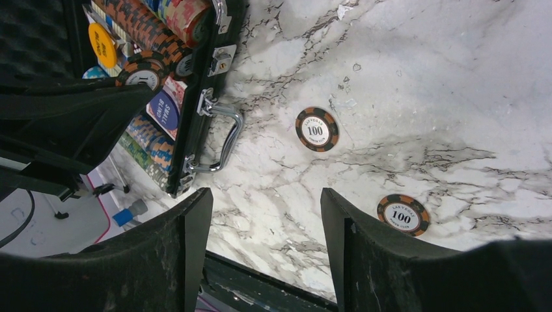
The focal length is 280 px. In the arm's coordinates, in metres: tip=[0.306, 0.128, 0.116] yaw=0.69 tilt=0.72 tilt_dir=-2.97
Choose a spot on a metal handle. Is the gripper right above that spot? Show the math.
Metal handle: pixel (209, 108)
Spot straight below the gripper: (352, 126)
Gap right in the image: about -0.128 m
Gap up in the image: about -0.003 m
Image right, in the arm's axes = (cos(yaw), sin(yaw)) = (cos(0.69), sin(0.69)) = (0.771, 0.637)
Image up, in the arm's axes = (-sin(yaw), cos(yaw)) = (-0.637, 0.771)
Move = gap right * image right + gap up * image up = -0.128 * (0.771, 0.637) + (-0.003) * (-0.637, 0.771) = (-0.097, -0.084) m
New position = tip + move = (0.306, 0.128) + (-0.097, -0.084) = (0.209, 0.044) m
Length of the move = sqrt((-0.097)^2 + (-0.084)^2) = 0.128 m
Lined up (within 0.02 m)? 0.128 >= 0.02, so no
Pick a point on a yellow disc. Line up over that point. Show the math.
Yellow disc: pixel (102, 43)
Spot straight below the gripper: (352, 126)
Gap right in the image: about -0.281 m
Gap up in the image: about 0.046 m
Image right, in the arm's axes = (cos(yaw), sin(yaw)) = (cos(0.69), sin(0.69)) = (0.771, 0.637)
Image up, in the arm's axes = (-sin(yaw), cos(yaw)) = (-0.637, 0.771)
Move = gap right * image right + gap up * image up = -0.281 * (0.771, 0.637) + 0.046 * (-0.637, 0.771) = (-0.246, -0.144) m
New position = tip + move = (0.306, 0.128) + (-0.246, -0.144) = (0.060, -0.016) m
Length of the move = sqrt((-0.246)^2 + (-0.144)^2) = 0.285 m
Already lined up (within 0.02 m)? 0.285 >= 0.02, so no
